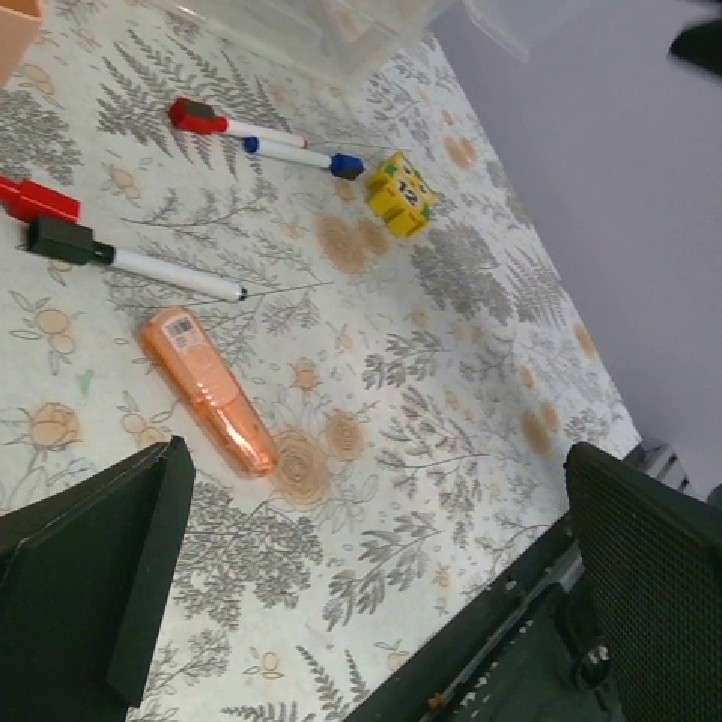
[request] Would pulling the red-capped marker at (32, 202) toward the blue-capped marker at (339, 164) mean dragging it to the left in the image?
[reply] no
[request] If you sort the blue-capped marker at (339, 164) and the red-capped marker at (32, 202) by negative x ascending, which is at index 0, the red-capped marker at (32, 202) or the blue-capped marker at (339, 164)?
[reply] the blue-capped marker
